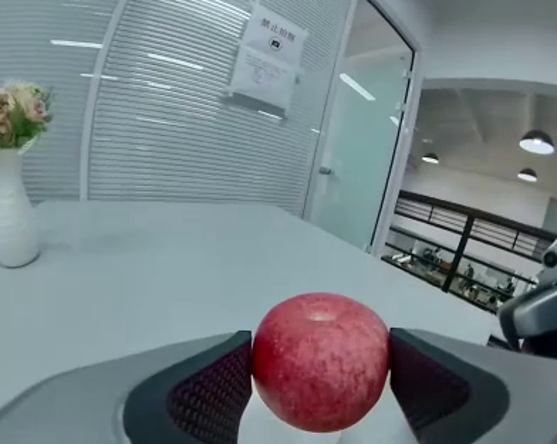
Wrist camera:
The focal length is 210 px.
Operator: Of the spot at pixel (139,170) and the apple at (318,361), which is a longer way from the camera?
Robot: the spot at pixel (139,170)
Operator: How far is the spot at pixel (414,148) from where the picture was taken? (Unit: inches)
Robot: 201.1 in
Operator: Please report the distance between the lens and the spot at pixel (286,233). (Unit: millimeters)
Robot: 715 mm
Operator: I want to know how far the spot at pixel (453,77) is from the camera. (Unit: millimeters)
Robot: 1274 mm
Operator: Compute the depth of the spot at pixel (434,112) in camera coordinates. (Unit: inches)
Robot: 147.1 in
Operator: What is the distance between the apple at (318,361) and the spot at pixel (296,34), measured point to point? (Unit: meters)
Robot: 1.339 m
